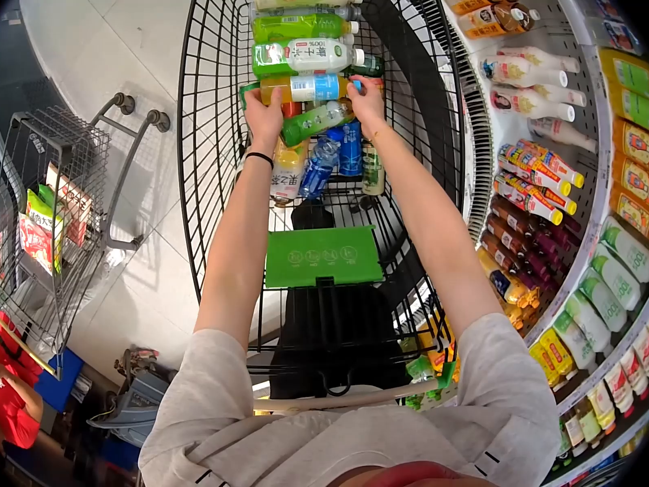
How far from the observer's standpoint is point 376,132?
0.405m

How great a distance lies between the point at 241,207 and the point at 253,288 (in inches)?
4.74

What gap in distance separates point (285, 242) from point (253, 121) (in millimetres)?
292

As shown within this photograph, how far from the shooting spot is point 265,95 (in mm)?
439

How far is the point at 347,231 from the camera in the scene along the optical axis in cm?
62.4

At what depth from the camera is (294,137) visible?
50.1 cm

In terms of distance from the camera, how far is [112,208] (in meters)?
0.699

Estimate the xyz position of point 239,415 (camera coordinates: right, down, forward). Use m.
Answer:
(-0.090, 0.189, 0.215)

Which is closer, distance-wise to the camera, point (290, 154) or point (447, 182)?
point (290, 154)

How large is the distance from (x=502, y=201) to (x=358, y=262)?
0.595m

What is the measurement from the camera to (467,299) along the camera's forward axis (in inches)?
10.13

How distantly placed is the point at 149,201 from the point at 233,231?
3.580ft

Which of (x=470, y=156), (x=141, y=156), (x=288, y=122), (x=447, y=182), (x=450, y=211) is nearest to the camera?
(x=450, y=211)

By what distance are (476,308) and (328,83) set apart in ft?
1.570

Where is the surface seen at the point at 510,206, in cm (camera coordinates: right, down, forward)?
(63.5, -12.3, 67.1)

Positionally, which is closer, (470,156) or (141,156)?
(470,156)

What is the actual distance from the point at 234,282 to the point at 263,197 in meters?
0.152

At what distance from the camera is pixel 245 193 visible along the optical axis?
363mm

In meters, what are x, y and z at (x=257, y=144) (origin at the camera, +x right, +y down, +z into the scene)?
(-0.115, -0.172, 0.399)

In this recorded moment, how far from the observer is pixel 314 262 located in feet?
1.829

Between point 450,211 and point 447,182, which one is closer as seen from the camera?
point 450,211

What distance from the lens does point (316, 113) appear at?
0.490 metres

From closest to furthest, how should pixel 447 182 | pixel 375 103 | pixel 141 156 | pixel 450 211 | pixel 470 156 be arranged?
1. pixel 450 211
2. pixel 375 103
3. pixel 470 156
4. pixel 447 182
5. pixel 141 156
